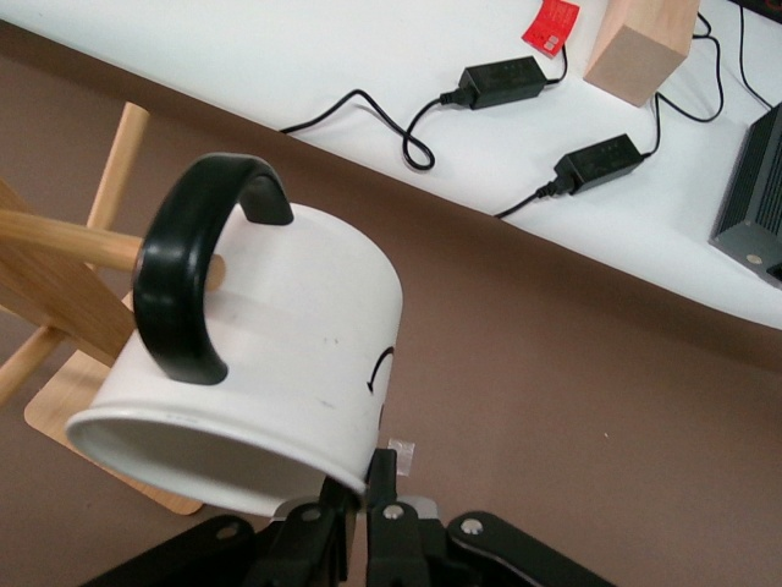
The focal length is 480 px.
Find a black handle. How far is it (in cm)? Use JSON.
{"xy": [183, 280], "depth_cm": 9.9}
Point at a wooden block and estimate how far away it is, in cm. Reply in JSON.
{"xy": [635, 49], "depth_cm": 61.3}
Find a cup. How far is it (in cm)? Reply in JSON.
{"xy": [293, 341], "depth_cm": 14.0}
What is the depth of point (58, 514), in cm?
36.5
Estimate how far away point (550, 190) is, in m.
0.577
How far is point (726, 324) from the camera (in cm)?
56.4
